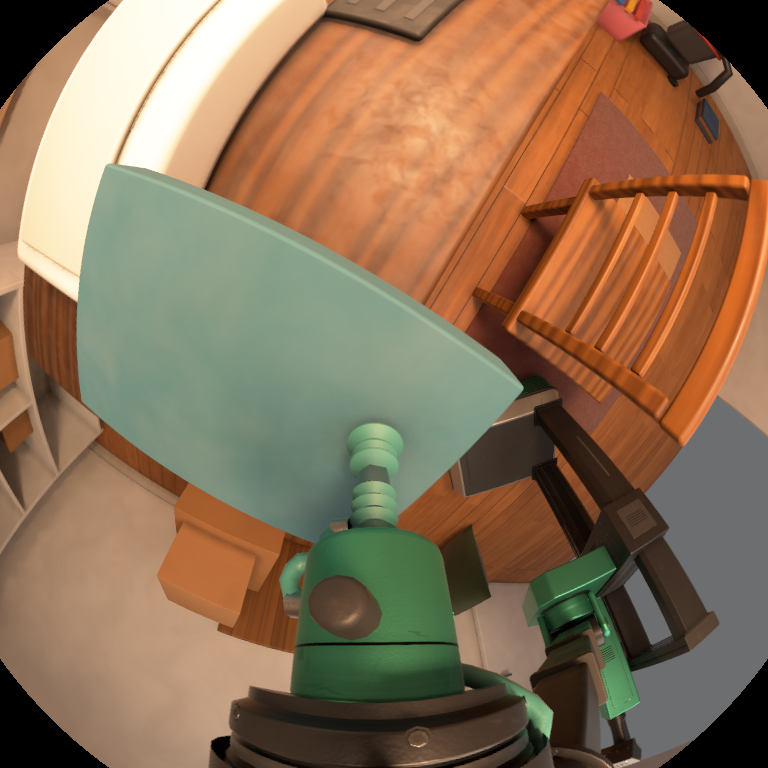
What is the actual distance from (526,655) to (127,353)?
10.783 ft

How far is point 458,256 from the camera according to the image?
1.022 m

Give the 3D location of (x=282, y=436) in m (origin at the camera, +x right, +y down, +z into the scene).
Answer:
(-0.047, 0.024, 0.124)

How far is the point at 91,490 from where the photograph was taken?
46.24 inches

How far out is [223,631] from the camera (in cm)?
100.9

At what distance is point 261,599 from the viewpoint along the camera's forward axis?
4.341ft

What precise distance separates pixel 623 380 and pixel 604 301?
19.92 inches

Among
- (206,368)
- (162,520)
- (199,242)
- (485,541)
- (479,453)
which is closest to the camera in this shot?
(199,242)

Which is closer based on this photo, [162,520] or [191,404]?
[191,404]

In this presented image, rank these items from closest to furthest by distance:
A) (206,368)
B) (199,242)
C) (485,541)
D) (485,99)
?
1. (199,242)
2. (206,368)
3. (485,99)
4. (485,541)

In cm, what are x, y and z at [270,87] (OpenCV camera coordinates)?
(-15.5, -40.6, 21.3)

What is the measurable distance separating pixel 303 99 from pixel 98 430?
7.860 ft

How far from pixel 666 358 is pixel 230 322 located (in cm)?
224.6

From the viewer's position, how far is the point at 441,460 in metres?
0.129

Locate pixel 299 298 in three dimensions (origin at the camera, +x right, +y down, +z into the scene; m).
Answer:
(-0.030, -0.030, 0.095)

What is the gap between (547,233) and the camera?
94.6 centimetres

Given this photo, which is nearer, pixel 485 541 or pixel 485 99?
pixel 485 99

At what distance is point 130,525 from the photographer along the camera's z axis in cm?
123.3

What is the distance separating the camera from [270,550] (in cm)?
99.6

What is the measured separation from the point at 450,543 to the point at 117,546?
7.633 ft

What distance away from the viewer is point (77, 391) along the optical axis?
1.346ft

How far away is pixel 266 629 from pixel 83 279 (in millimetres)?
1957

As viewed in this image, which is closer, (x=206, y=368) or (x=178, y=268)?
(x=178, y=268)
